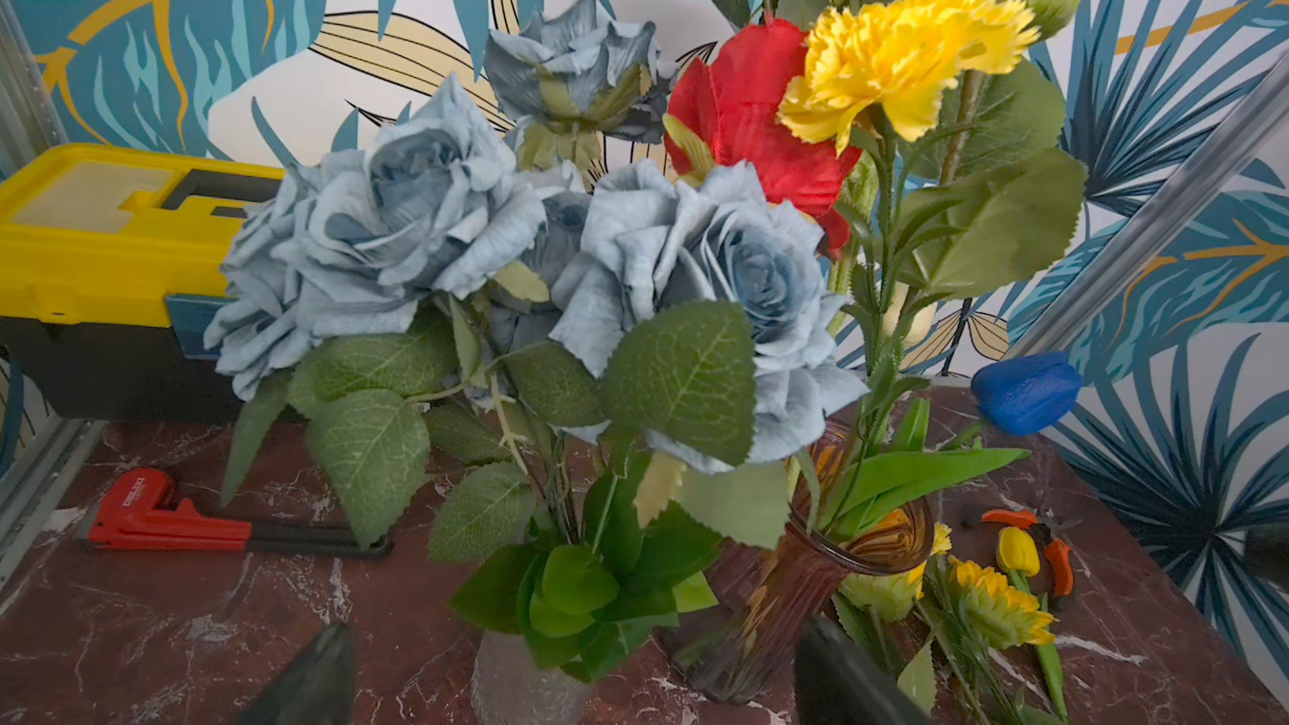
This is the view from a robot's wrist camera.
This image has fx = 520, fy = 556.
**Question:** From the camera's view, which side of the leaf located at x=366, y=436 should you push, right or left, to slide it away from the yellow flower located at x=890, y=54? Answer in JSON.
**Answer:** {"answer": "right"}

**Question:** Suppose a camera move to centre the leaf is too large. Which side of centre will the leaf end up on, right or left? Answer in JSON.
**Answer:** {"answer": "right"}

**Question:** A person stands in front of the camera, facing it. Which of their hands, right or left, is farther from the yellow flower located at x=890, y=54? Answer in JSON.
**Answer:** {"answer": "right"}

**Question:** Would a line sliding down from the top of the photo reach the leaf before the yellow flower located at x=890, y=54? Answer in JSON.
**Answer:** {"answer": "no"}

